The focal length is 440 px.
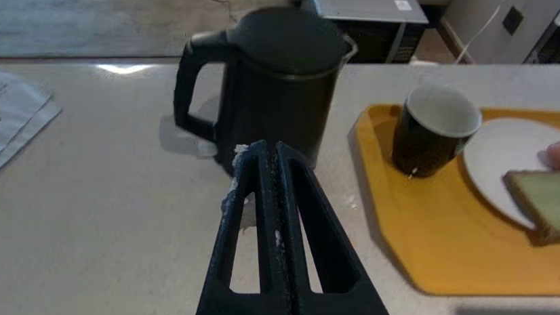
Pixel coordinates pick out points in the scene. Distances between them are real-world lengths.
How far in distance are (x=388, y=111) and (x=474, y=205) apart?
180mm

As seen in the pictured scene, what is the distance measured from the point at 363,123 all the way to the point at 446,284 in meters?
0.24

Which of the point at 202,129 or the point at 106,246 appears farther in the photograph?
the point at 202,129

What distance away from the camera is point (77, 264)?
1.490 ft

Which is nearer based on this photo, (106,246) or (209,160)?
(106,246)

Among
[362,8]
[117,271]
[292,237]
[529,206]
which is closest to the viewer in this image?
[292,237]

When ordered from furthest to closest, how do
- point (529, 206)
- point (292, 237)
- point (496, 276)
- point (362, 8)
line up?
1. point (362, 8)
2. point (529, 206)
3. point (496, 276)
4. point (292, 237)

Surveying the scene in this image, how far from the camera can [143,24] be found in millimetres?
2087

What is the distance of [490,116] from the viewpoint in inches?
28.24

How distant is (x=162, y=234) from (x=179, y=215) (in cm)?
3.3

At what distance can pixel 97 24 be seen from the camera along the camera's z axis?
6.676ft

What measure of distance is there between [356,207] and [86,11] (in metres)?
2.00

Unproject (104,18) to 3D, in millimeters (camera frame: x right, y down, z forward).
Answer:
(-857, -680, 2073)

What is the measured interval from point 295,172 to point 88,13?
2.28 metres

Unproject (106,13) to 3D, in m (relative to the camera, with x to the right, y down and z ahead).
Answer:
(-0.860, -0.715, 2.099)

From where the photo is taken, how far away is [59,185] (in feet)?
1.69

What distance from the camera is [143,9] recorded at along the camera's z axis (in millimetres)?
2169

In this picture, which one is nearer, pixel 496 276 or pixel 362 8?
pixel 496 276

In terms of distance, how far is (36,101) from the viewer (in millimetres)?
590

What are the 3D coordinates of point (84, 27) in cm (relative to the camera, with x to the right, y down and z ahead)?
(-93.0, -62.1, 200.5)

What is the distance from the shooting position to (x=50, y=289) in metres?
0.43

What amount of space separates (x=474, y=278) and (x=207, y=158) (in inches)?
13.99

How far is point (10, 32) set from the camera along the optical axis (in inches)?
74.86
